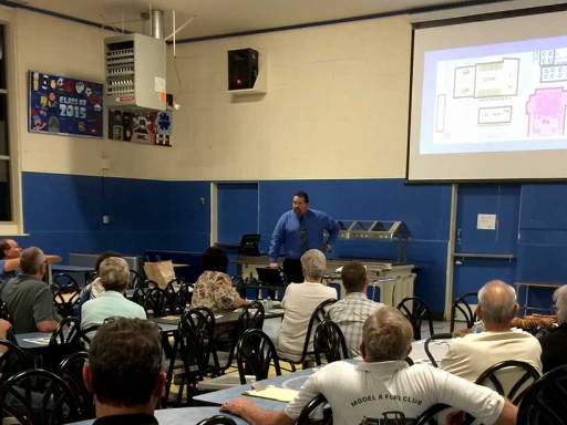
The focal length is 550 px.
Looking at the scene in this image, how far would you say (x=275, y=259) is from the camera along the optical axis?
6.71 metres

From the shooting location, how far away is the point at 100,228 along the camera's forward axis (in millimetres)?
8635

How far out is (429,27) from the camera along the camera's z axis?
7301 mm

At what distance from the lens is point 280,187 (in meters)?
8.55

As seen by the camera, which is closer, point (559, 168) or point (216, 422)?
point (216, 422)

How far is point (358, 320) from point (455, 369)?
105 cm

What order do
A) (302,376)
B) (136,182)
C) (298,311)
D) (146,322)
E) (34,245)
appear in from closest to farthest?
(146,322)
(302,376)
(298,311)
(34,245)
(136,182)

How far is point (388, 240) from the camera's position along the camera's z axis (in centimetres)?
769

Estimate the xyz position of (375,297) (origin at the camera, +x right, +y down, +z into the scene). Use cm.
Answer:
(120, 110, 716)

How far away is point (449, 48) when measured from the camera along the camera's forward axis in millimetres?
7184

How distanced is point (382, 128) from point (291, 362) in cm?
461

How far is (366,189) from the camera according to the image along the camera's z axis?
310 inches

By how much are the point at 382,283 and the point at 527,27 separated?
11.7 ft

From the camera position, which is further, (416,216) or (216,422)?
(416,216)

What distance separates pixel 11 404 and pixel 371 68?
6.32 metres

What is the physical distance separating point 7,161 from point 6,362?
5.62 m

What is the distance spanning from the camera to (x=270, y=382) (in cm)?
244

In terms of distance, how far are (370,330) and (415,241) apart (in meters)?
5.87

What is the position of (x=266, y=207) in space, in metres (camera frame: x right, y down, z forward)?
(-0.27, -0.08, 8.67)

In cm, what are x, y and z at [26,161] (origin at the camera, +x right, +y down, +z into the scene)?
(-358, -71, 769)

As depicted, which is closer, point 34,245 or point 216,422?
point 216,422

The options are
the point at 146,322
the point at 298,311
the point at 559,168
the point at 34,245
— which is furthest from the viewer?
the point at 34,245

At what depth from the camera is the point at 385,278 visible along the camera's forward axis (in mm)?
6760
